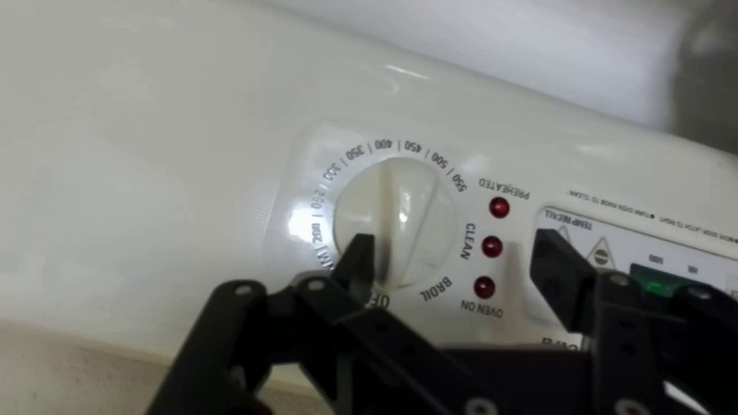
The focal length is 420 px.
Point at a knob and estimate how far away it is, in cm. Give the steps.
Location: (393, 205)
Opposite edges: (370, 166), (418, 281)
Apparent span = sqrt((418 - 370)^2 + (281 - 166)^2) = 125 px
Actual span ≈ 5.1 cm
Distance from the camera = focal length * actual span / apparent span = 420 * 5.1 / 125 = 17.1 cm
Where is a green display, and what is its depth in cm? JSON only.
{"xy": [659, 283], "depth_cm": 19.8}
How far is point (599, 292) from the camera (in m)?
0.12
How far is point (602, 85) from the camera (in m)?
0.30
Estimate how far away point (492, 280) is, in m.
0.18
